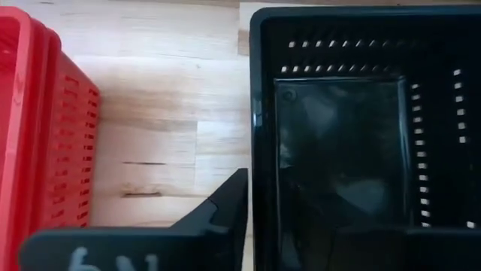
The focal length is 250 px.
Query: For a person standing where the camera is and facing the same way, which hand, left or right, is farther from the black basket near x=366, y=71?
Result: left
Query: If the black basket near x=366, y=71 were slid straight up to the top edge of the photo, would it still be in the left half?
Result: no
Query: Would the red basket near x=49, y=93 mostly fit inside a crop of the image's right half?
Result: no
